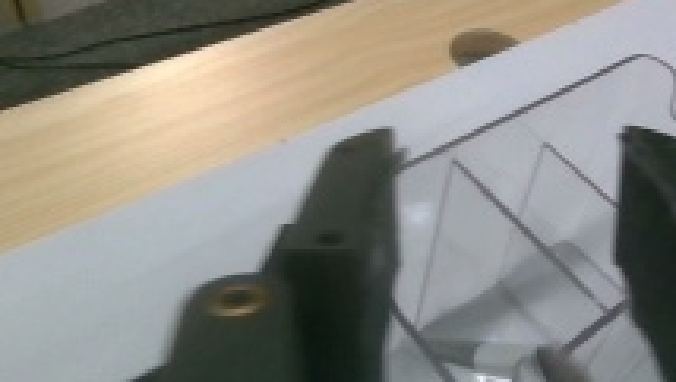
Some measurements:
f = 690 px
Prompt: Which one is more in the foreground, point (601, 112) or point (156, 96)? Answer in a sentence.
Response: Point (601, 112) is nearer.

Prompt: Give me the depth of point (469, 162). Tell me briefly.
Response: Depth: 18.5 cm.

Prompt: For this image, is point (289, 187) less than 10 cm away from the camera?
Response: nope

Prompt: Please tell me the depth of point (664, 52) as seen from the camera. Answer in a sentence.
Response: I'd estimate 37.4 cm.

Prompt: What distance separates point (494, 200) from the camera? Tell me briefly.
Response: Looks like 17.7 cm.

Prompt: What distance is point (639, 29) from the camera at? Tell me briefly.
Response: 38.7 cm from the camera.

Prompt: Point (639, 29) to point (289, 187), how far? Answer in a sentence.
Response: I get 24.0 cm.

